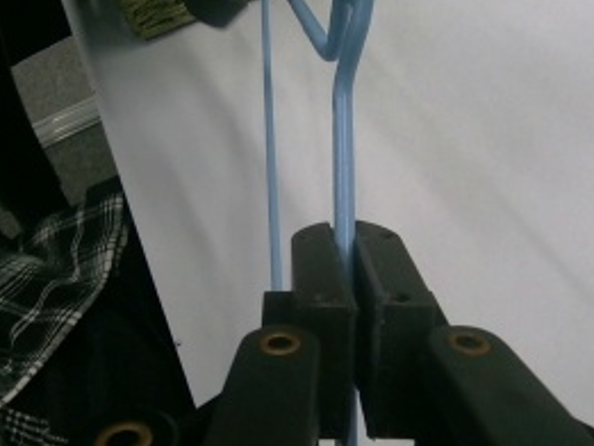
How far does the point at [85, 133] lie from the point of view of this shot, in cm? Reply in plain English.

The point at [85, 133] sits 123.0 centimeters from the camera.

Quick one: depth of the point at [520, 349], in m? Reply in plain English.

The camera is separated from the point at [520, 349] by 0.221 meters.

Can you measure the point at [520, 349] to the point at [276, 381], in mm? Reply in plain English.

The Euclidean distance from the point at [520, 349] to the point at [276, 381] measures 191 millimeters.

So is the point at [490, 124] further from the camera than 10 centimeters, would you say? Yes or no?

Yes

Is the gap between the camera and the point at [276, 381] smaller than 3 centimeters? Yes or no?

No

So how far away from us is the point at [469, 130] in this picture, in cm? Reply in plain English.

The point at [469, 130] lies at roughly 28.3 centimeters from the camera.

